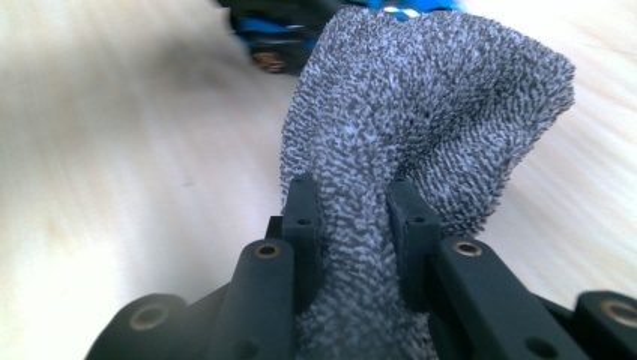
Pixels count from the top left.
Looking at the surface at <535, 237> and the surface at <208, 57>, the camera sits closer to the surface at <535, 237>.
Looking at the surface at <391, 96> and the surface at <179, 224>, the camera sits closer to the surface at <391, 96>.
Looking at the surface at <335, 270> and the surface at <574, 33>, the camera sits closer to the surface at <335, 270>.
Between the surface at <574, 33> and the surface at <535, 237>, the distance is one hundred thirty-nine millimetres.
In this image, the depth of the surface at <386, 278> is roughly seventy-eight millimetres.
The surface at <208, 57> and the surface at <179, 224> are one hundred twenty millimetres apart.
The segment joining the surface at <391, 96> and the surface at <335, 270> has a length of fifty-three millimetres.
